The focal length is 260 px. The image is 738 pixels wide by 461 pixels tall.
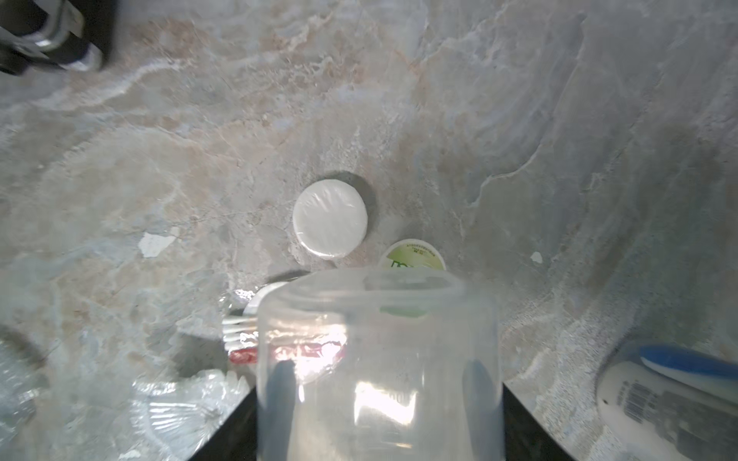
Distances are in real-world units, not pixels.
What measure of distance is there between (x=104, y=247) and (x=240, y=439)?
16.8 centimetres

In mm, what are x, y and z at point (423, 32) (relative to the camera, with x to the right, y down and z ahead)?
(35, -135, 192)

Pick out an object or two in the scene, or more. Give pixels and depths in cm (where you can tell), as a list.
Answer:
- round white packet (329, 219): 16.7 cm
- tilted clear plastic tub (379, 319)

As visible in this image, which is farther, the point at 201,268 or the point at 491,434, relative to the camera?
the point at 201,268

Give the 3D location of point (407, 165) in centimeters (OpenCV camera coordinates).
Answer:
(2.3, -4.1, 18.4)

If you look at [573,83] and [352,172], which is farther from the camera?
[573,83]

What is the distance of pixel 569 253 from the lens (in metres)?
0.192

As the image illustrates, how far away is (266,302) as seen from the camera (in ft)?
0.532

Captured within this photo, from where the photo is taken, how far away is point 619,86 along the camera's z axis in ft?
0.680

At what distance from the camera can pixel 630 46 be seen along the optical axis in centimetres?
21.1

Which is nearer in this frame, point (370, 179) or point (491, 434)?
point (491, 434)

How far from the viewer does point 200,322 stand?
162mm

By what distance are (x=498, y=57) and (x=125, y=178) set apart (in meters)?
0.270

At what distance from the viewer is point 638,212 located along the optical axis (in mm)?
201

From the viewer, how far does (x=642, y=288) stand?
19.6cm

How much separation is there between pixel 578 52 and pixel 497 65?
0.232 ft

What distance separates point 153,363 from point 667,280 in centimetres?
36.4

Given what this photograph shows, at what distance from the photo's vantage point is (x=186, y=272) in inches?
6.43
